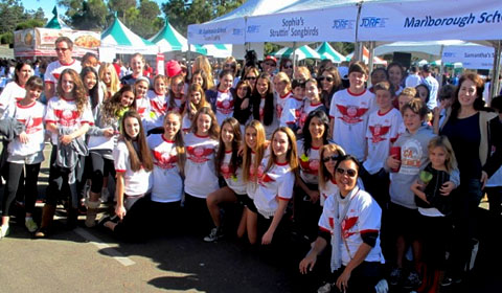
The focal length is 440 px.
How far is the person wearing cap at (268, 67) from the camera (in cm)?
768.8
